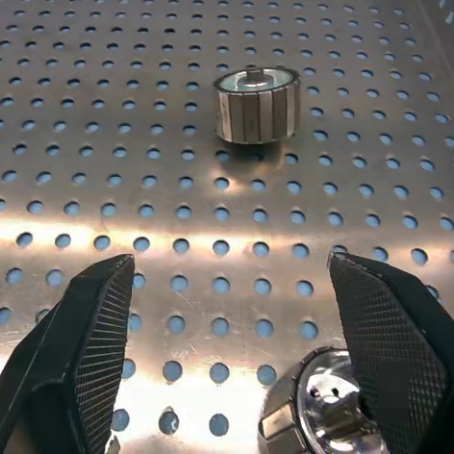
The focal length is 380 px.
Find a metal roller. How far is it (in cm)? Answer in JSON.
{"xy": [258, 98], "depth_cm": 15.4}
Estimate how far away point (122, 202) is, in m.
0.167
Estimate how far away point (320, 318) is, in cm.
13.9
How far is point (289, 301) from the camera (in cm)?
14.3
